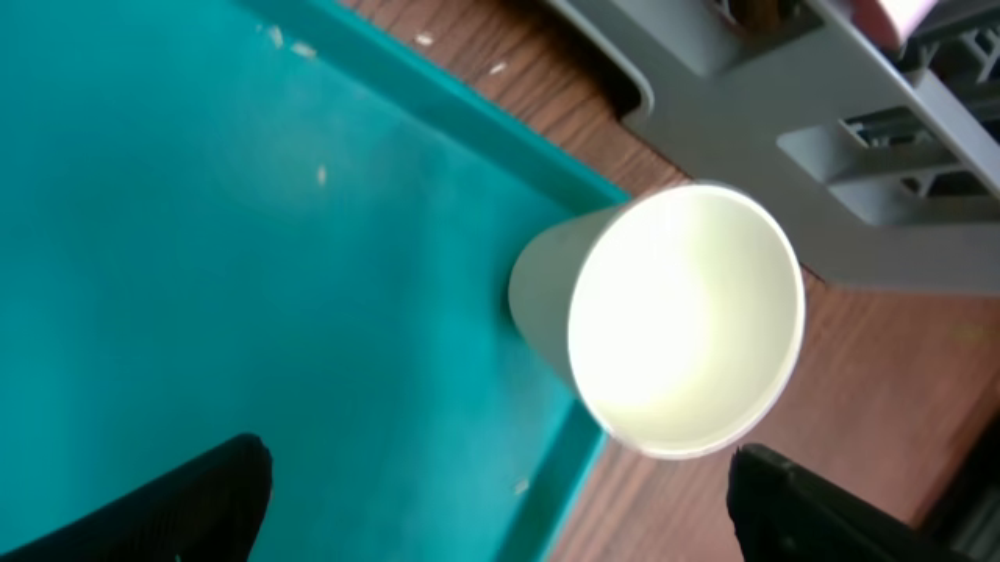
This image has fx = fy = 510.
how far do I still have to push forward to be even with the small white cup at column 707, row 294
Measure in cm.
About 6.3 cm along the axis.
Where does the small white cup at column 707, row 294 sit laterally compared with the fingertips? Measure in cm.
6.2 cm right, roughly.
